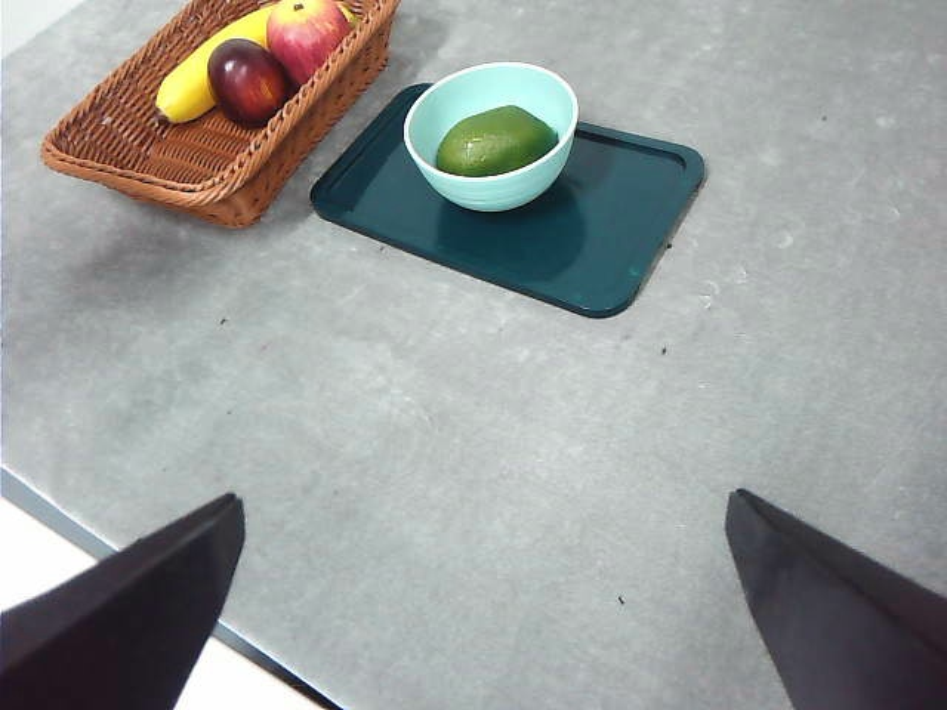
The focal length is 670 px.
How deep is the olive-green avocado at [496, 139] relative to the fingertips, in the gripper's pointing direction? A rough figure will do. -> 38 centimeters.
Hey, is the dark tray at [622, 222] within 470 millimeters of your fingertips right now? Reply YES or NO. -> YES.
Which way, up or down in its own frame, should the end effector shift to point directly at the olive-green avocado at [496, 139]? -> Up.
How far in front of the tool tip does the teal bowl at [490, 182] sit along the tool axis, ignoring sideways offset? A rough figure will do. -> 34 centimeters.
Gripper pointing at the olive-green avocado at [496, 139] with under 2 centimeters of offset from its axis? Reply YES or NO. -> NO.
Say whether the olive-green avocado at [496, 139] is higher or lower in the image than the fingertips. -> Higher.
